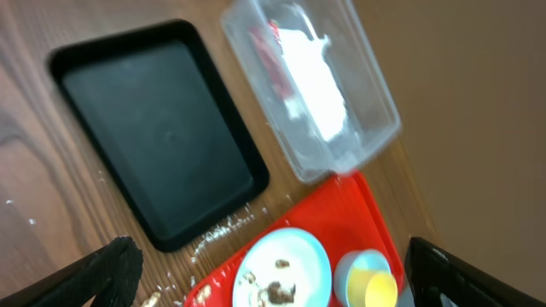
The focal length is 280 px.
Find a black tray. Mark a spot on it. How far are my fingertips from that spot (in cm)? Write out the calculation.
Where the fingertips would meet: at (270, 252), depth ≈ 9.5 cm
Black tray: at (145, 93), depth ≈ 38.1 cm
Forward = object depth − fingertip depth = 38.1 − 9.5 = 28.6 cm
Right of the fingertips ≈ -17.6 cm
Down from the fingertips ≈ -11.8 cm
Distance = √(forward² + right² + down²) = √(28.6² + (-17.6)² + (-11.8)²) = 35.6 cm
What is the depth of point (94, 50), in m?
0.337
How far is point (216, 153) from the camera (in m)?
0.424
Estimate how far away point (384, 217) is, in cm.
60.3
